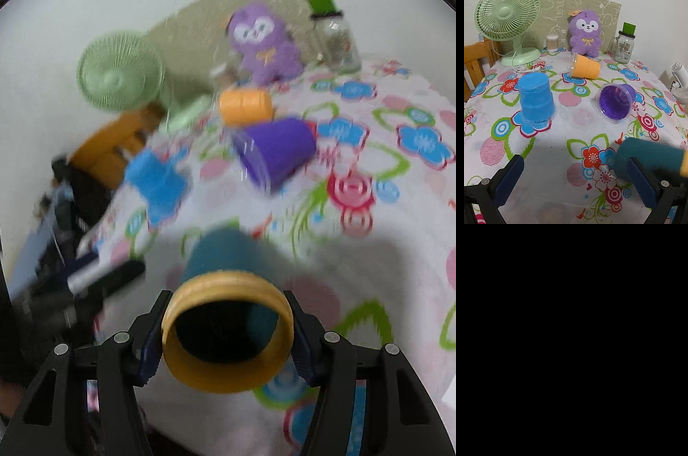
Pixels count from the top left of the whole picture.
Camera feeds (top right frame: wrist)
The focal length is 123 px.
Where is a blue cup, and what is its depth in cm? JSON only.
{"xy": [536, 101], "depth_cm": 19.0}
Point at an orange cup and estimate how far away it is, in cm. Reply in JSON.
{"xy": [586, 67], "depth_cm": 29.9}
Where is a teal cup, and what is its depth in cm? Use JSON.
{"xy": [649, 156], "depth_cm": 12.2}
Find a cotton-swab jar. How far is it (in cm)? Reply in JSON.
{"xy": [552, 43], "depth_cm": 45.4}
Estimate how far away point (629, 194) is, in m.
0.153
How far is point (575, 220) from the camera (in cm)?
12.7
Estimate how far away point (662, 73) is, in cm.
66.8
